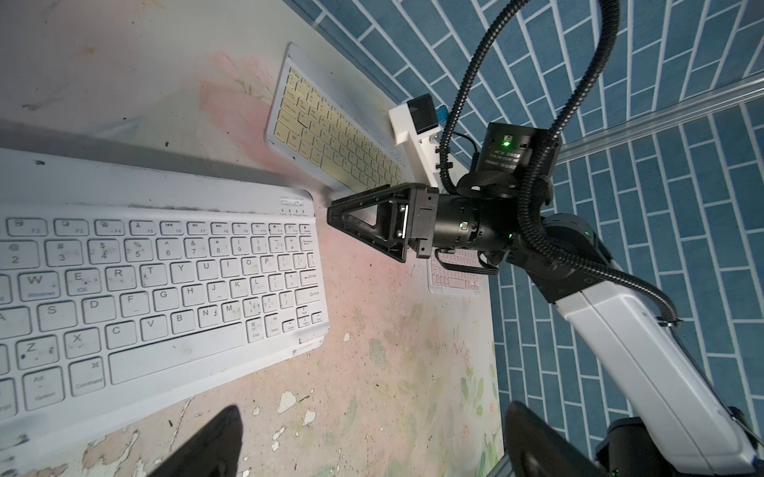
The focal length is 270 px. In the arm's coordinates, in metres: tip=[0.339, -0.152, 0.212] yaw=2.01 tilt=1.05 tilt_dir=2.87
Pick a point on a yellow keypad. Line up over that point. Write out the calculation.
Yellow keypad: at (331, 132)
Spot straight below the gripper: (215, 364)
Offset right in the picture ~ 0.119 m
Offset up in the picture ~ 0.265 m
Picture right, in the arm's axes = (cos(yaw), sin(yaw)) = (cos(2.01), sin(2.01)) = (-0.425, 0.905)
Picture up, in the arm's axes = (-sin(yaw), cos(yaw)) = (-0.905, -0.425)
Move = offset right * picture right + offset up * picture up = 0.119 * (-0.425, 0.905) + 0.265 * (-0.905, -0.425) = (-0.290, -0.005) m
Target = tip + move = (0.339, -0.152) + (-0.290, -0.005) = (0.049, -0.157) m
Distance to move = sqrt((-0.290)**2 + (-0.005)**2) = 0.290 m
Lined up before the move (within 0.02 m)? 0.290 >= 0.02, so no
